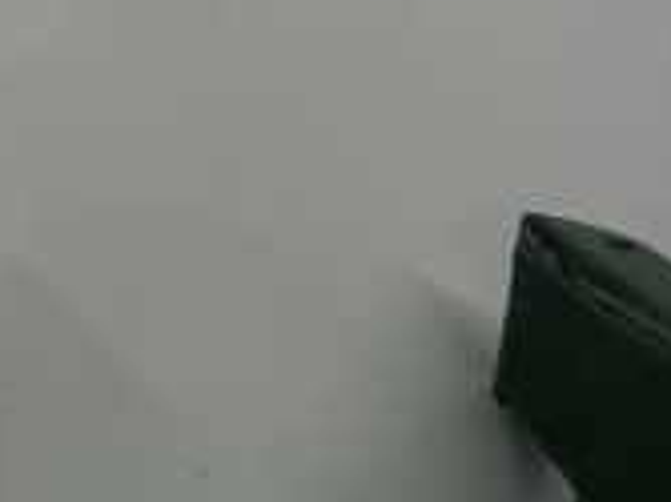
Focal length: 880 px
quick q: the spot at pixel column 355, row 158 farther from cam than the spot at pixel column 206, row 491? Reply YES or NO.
YES
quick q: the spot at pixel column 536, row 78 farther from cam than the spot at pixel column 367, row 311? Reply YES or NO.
YES
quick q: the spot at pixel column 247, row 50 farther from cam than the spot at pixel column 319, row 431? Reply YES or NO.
YES
